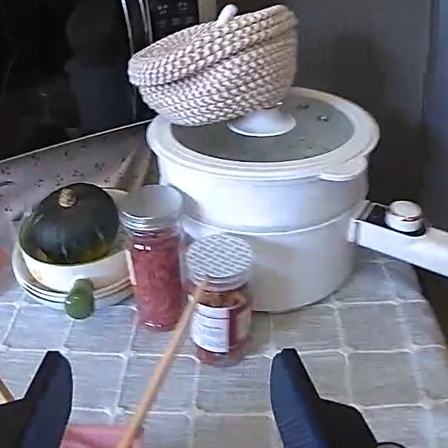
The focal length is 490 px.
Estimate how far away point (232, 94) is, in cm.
42.9
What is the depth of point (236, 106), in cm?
43.9
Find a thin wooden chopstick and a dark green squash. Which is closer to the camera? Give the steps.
Thin wooden chopstick: at (121, 446), depth ~ 30.5 cm
Dark green squash: at (72, 228), depth ~ 52.8 cm
Comparison: 30.5 < 52.8
Closer: thin wooden chopstick
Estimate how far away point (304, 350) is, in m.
0.471
